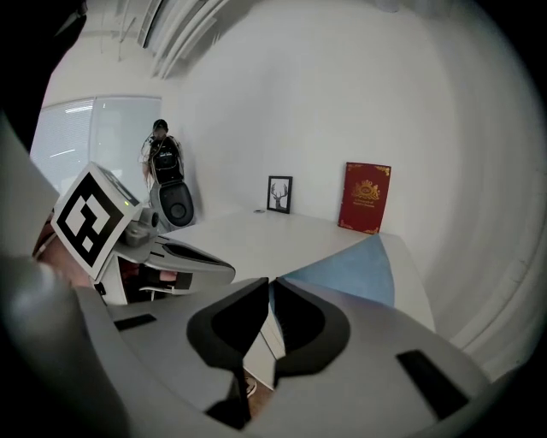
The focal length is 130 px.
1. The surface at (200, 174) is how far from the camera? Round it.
122 cm from the camera.
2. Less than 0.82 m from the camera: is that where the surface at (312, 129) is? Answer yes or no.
yes
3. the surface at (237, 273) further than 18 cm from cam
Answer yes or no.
yes
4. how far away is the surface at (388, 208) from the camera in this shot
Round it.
Estimated at 42 cm.
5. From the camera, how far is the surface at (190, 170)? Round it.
140 cm, roughly.
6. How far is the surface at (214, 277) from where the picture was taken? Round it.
Approximately 12 cm.
